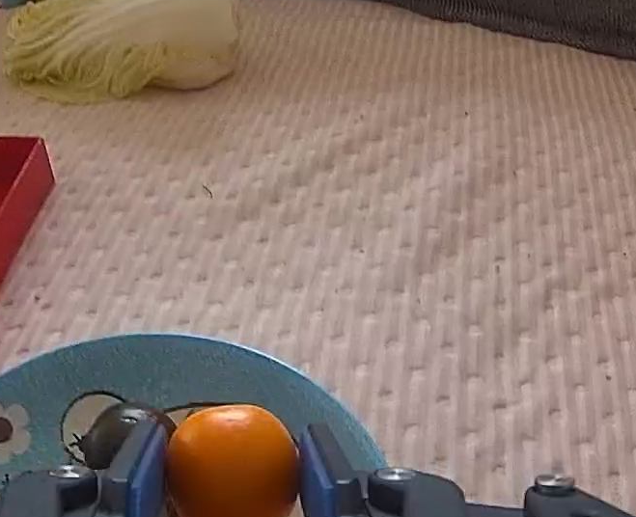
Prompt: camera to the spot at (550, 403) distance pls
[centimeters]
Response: 29.9 centimeters

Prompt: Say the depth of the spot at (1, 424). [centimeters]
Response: 27.8 centimeters

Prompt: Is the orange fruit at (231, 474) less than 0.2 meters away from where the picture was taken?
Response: yep

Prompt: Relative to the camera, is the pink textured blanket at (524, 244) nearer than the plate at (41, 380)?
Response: nope

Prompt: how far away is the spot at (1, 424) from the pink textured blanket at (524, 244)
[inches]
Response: 10.6 inches

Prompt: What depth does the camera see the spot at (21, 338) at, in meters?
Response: 0.334 meters

